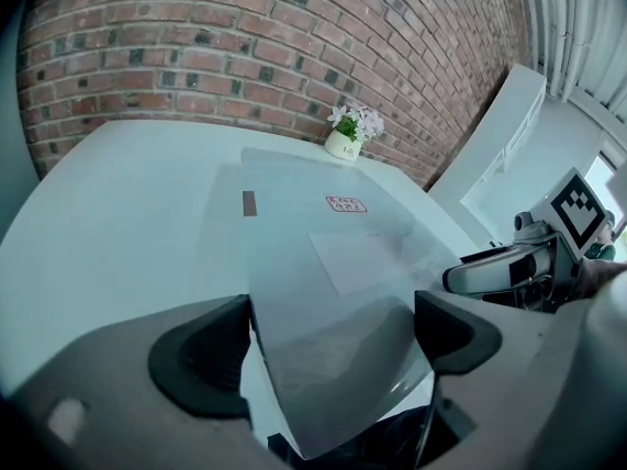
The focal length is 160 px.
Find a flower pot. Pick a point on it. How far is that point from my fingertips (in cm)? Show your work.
Where the fingertips would meet: at (341, 291), depth ≈ 11.0 cm
Flower pot: at (339, 144), depth ≈ 51.6 cm
Ahead = object depth - fingertip depth = 51.6 - 11.0 = 40.6 cm
Right of the fingertips ≈ 2.3 cm
Down from the fingertips ≈ -28.8 cm
Distance = √(ahead² + right² + down²) = √(40.6² + 2.3² + (-28.8)²) = 49.8 cm
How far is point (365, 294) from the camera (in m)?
0.087
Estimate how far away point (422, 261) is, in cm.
12.1
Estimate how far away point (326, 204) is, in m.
0.131
